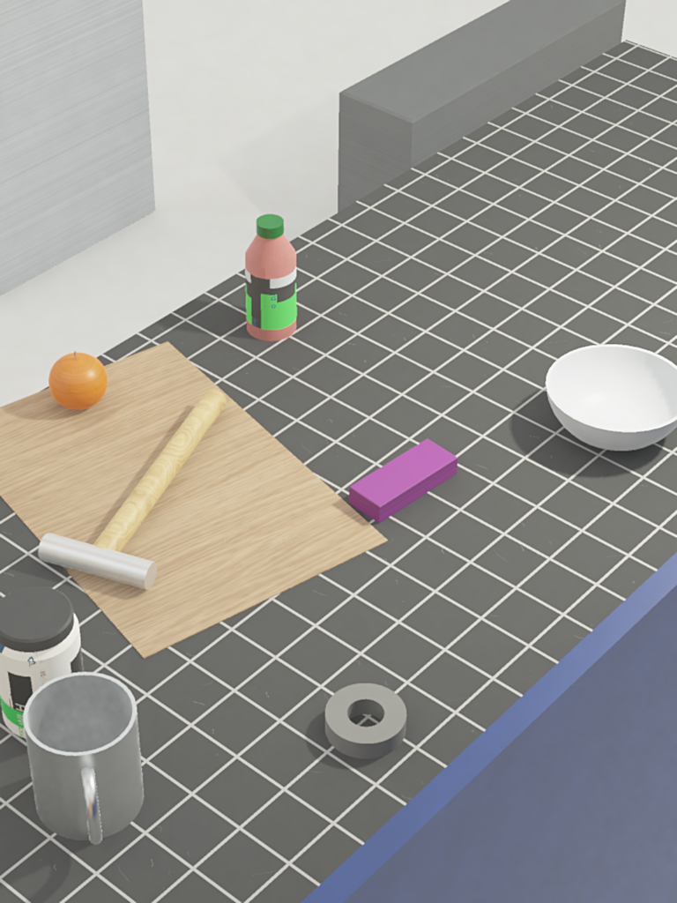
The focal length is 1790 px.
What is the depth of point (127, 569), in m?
1.650
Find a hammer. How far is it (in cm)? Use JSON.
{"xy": [135, 509], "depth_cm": 171.5}
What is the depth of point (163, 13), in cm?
427.2
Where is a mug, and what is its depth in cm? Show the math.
Pixel: (87, 779)
Opposite edges: (76, 673), (91, 842)
Span in the image = √((91 - 76)² + (842 - 673)²) = 170 px
Physical span ≈ 13.7 cm
Depth = focal length × physical span / span in the image = 1790 × 13.7 / 170 = 144.3 cm
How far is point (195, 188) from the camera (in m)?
3.645
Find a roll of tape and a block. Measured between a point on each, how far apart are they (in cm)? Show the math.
Roll of tape: pixel (365, 736), depth ≈ 150.0 cm
Block: pixel (403, 481), depth ≈ 175.6 cm
Gap in the image plane ≈ 21.4 cm
Depth gap = 175.6 - 150.0 = 25.6 cm
Distance = √(gap in the image plane² + depth gap²) = √(21.4² + 25.6²) = 33.4 cm
